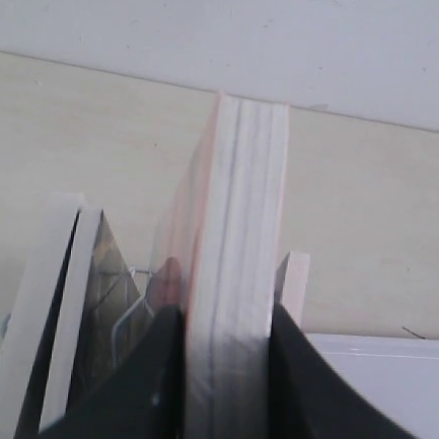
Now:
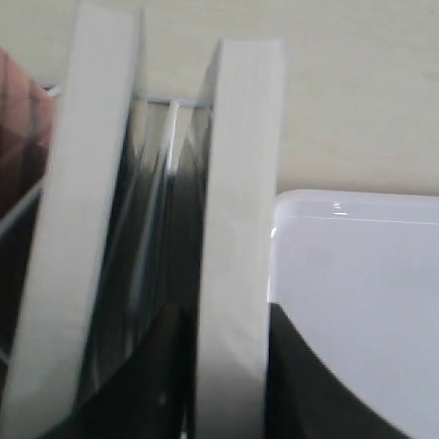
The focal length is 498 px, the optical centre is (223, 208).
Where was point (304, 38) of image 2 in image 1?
[303, 241]
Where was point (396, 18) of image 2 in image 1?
[358, 229]
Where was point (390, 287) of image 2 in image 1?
[376, 401]
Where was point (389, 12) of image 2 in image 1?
[354, 226]
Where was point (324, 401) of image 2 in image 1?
on the gripper
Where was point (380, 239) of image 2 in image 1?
[365, 367]
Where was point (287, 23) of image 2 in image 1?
[292, 234]
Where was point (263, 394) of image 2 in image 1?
on the gripper
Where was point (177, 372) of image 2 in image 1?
on the gripper
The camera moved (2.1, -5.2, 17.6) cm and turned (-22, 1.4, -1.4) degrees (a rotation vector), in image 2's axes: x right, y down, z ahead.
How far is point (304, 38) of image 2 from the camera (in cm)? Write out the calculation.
Match in image 1: (303, 241)
Lens distortion: small
Corrected for the turn = (303, 241) rotated by (22, -1.4, 1.4) degrees = (296, 46)
Disparity in x = 296 - 304 = -8 px, too small to triangulate
Depth: about 30.6 cm
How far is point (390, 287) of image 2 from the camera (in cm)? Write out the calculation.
Match in image 1: (376, 401)
Lens distortion: small
Corrected for the turn = (376, 401) rotated by (22, -1.4, 1.4) degrees = (351, 204)
Disparity in y = 204 - 287 = -83 px
Pixels from centre = 204 - 208 = -4 px
Depth = (focal length * move down - pixels from centre * move ahead) / disparity = (498 * (-5.2) - (-4) * 17.6) / (-83) = (-2589.6 - (-70.4)) / (-83) = -2519.2 / (-83) = 30.4 cm
